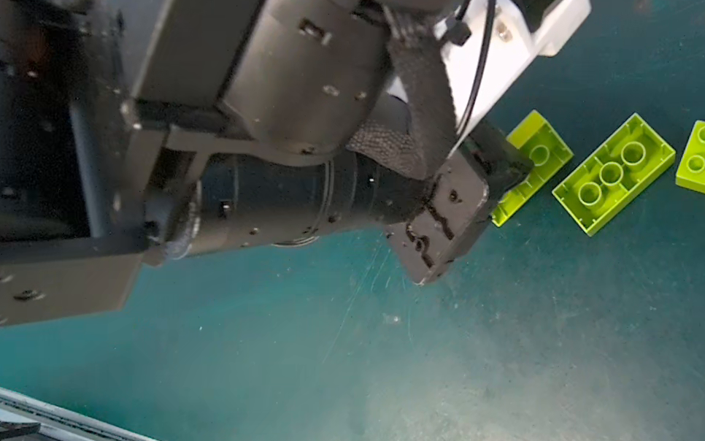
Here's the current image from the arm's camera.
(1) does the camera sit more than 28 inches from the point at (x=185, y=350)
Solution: no
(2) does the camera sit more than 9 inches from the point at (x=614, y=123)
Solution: yes
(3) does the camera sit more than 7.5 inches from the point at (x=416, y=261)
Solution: yes
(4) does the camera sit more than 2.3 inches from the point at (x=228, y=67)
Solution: yes
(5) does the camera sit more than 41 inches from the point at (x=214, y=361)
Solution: no
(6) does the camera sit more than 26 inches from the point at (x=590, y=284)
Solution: no
